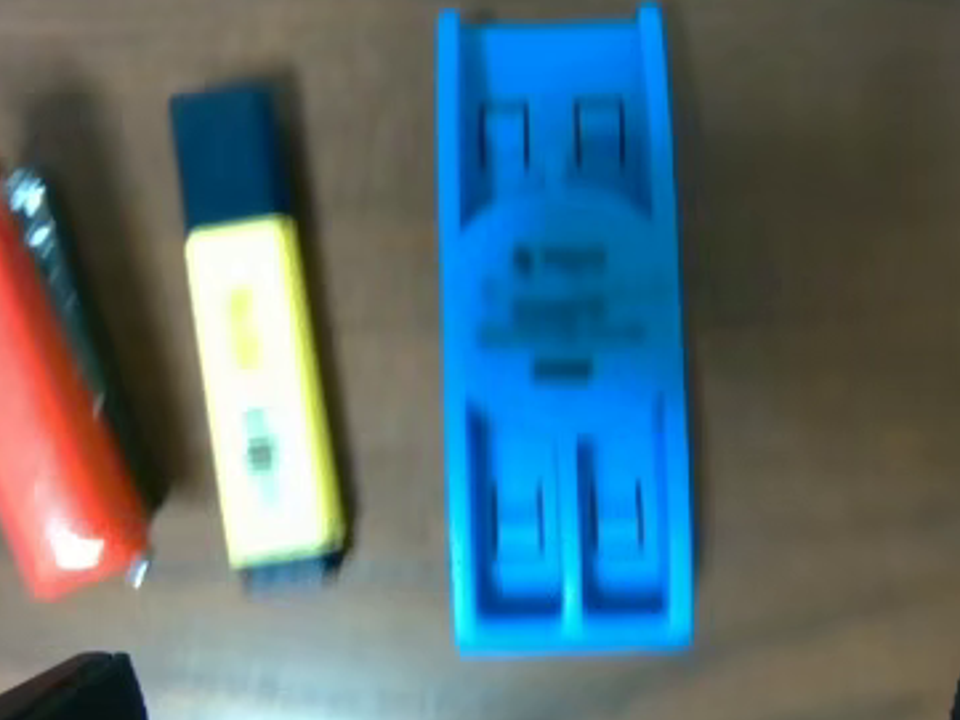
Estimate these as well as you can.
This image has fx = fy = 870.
Operator: Would the blue pack @ (559,232) make it through a 20 mm-wide passage?
(a) Yes
(b) No
Robot: (b) No
Operator: Which is bigger in real life, the yellow marker @ (269,437) or the blue pack @ (559,232)?
(a) the blue pack
(b) the yellow marker
Robot: (a) the blue pack
Operator: Would you say the yellow marker @ (269,437) is wider than 40 mm?
(a) Yes
(b) No
Robot: (b) No
Operator: what depth is the blue pack @ (559,232) at
(a) 120 mm
(b) 182 mm
Robot: (b) 182 mm
